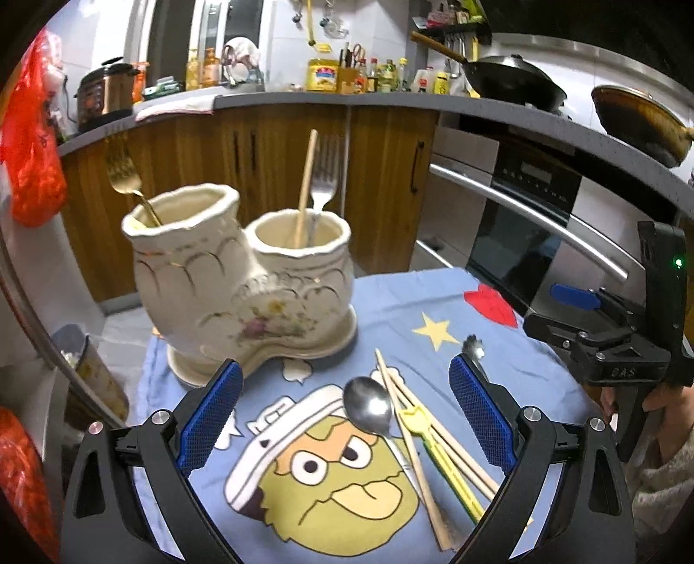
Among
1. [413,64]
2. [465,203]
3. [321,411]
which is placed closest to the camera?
[321,411]

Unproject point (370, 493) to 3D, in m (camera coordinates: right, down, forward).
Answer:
(0.016, 0.146, 0.147)

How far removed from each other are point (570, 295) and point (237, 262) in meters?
0.301

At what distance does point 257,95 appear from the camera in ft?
2.267

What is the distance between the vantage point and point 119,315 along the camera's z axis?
2.893 feet

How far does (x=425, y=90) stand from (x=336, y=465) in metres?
1.415

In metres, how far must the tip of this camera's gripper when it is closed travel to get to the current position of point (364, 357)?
0.126

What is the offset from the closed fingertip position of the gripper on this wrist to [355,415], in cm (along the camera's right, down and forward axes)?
(0.6, 6.7, 6.3)

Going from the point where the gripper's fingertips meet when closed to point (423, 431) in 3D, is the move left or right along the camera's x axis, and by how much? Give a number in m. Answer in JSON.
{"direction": "right", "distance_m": 0.060}

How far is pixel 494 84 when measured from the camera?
529 millimetres

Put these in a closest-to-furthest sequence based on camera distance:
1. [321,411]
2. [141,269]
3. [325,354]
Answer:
[141,269]
[321,411]
[325,354]

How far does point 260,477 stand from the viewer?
14.8 cm

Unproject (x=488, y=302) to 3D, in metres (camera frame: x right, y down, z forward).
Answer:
(0.190, 0.021, 0.325)

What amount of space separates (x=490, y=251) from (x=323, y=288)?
1.594ft

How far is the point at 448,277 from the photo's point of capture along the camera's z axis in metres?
0.369

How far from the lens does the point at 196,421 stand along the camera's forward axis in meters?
0.068

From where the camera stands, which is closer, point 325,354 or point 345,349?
point 325,354

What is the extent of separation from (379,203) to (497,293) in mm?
627

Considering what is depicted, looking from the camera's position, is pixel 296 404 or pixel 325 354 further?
pixel 325 354

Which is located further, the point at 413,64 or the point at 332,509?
the point at 413,64

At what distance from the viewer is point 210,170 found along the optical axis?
31.23 inches

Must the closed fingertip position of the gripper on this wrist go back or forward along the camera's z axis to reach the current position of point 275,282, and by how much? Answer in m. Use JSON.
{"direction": "forward", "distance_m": 0.048}

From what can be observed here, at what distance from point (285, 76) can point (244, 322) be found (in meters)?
1.430

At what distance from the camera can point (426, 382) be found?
230 millimetres

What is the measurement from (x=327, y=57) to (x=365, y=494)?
5.223ft

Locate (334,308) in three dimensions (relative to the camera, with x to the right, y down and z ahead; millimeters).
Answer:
(-10, 16, 204)

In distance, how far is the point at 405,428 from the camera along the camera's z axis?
18.5 cm
